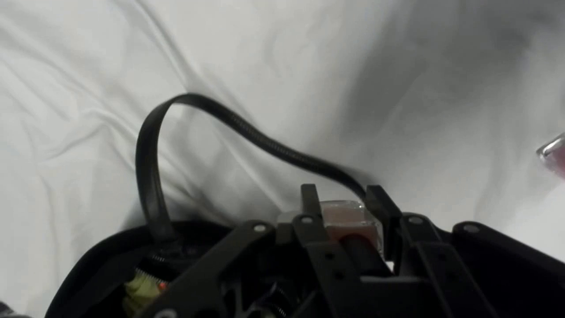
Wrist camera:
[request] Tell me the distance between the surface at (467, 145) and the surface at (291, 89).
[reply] ~160 millimeters
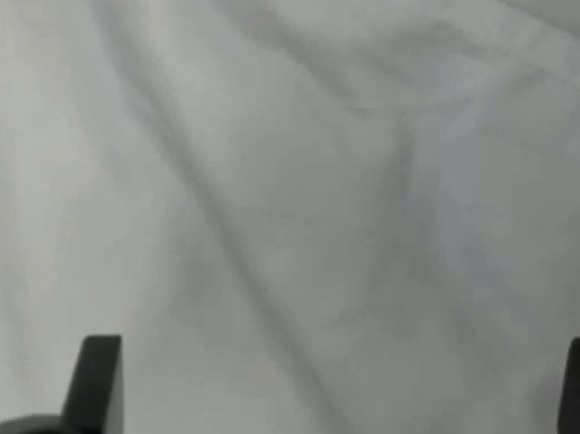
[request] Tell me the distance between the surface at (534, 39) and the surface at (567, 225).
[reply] ~53 millimeters
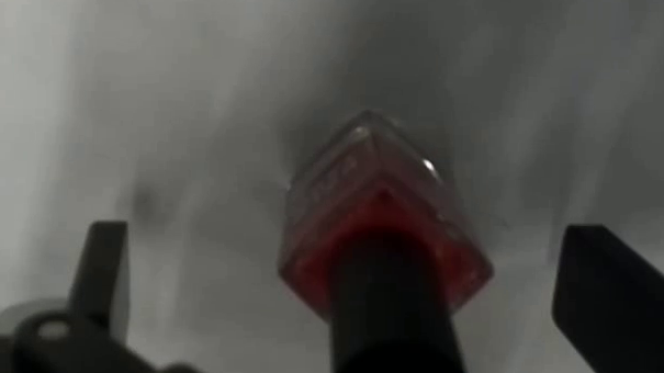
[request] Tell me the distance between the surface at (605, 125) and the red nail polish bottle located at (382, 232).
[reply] ~62 millimeters
